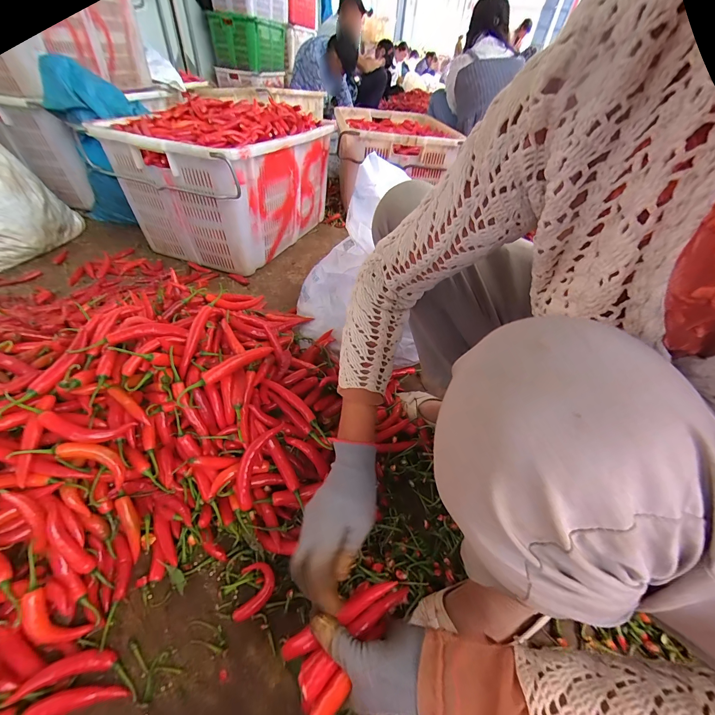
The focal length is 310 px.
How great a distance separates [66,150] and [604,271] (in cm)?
139.2

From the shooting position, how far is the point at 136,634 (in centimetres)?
38.5

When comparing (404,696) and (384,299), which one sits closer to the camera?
(404,696)

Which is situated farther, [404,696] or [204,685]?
[204,685]

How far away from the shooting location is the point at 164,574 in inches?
16.52

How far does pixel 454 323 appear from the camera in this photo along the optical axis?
45.6 centimetres

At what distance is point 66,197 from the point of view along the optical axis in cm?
108.4

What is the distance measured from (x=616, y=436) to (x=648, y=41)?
174 mm

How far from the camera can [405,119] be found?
1.53 m

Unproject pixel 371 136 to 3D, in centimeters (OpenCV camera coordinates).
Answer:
(4.8, -78.2, 110.6)

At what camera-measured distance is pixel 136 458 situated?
0.47m

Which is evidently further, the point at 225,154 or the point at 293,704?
the point at 225,154

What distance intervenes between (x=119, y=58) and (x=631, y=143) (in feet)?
4.36

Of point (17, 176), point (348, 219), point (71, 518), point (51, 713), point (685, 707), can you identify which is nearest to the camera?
point (685, 707)

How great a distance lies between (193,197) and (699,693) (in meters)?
1.06

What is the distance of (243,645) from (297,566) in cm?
19.4

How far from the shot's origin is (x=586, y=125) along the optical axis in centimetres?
16.1

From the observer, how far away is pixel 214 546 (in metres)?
0.44

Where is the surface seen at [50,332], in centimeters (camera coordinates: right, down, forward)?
(-53.6, -4.3, 54.6)

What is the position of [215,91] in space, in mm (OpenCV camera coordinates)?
(-656, -1223, 1440)

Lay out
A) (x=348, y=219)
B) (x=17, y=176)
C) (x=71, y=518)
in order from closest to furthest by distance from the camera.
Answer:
(x=71, y=518), (x=348, y=219), (x=17, y=176)

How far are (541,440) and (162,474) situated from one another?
0.51 metres

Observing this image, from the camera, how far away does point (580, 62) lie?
0.16m
